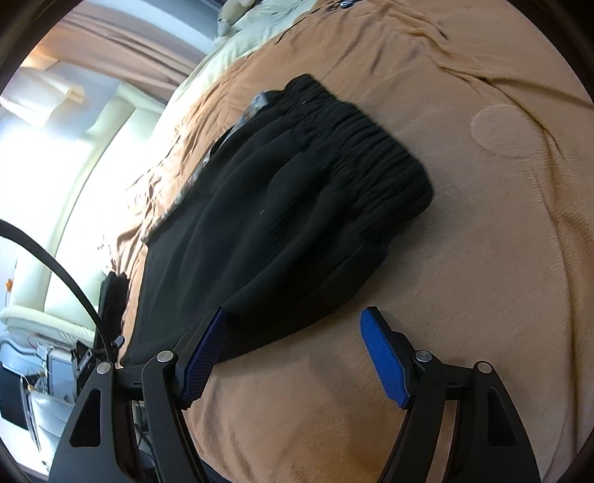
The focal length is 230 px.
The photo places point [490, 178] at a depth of 93 mm.
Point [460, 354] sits 76 mm from the camera.
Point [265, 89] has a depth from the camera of 350 mm.
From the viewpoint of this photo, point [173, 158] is 621 mm away.
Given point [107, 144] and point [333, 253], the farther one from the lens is point [107, 144].
